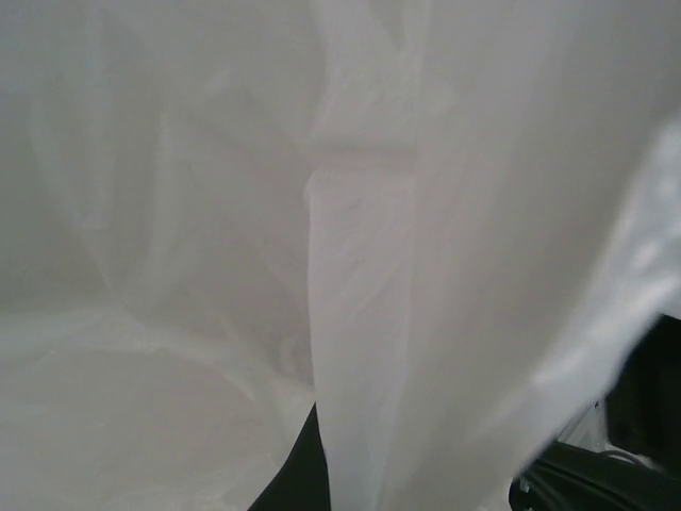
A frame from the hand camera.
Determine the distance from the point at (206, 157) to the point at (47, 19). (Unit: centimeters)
11.2 cm
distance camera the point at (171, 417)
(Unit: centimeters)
26.3 cm
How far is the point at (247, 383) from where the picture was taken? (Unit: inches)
11.8 in
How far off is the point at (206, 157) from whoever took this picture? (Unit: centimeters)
28.6 cm
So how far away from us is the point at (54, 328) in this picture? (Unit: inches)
8.9 in
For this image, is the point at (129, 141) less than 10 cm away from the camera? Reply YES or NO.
NO
